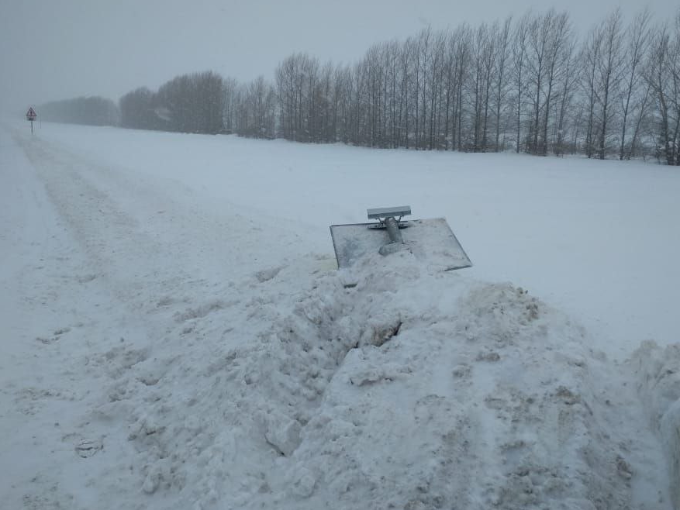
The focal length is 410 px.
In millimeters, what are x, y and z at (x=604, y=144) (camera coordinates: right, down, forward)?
(14976, -6261, 23221)

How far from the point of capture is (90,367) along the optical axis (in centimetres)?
427

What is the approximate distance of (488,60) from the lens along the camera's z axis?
28.0 m

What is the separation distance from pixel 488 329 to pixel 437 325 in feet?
1.43

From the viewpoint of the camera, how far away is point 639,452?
271cm

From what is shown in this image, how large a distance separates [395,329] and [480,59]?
29.8 meters

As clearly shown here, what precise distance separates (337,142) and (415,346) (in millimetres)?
38578

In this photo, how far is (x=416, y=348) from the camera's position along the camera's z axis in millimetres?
3592

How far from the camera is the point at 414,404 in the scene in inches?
121

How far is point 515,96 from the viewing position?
26.9m

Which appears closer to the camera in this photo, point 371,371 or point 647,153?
point 371,371

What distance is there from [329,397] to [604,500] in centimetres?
188

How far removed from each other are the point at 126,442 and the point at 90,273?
4.10 meters

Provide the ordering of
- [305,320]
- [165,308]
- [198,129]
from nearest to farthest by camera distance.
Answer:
[305,320] < [165,308] < [198,129]

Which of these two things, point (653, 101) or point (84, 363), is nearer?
point (84, 363)

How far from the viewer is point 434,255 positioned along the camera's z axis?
213 inches

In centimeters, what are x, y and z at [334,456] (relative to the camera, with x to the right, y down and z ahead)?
(-4, 138, 286)

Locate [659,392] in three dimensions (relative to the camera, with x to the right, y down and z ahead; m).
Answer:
(2.28, 0.98, 2.97)

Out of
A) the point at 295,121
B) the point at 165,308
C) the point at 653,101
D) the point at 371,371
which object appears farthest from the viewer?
the point at 295,121

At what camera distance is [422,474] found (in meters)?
2.53

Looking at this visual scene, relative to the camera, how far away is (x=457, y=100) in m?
30.1

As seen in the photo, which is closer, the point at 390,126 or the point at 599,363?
the point at 599,363

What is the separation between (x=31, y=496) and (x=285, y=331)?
217 cm
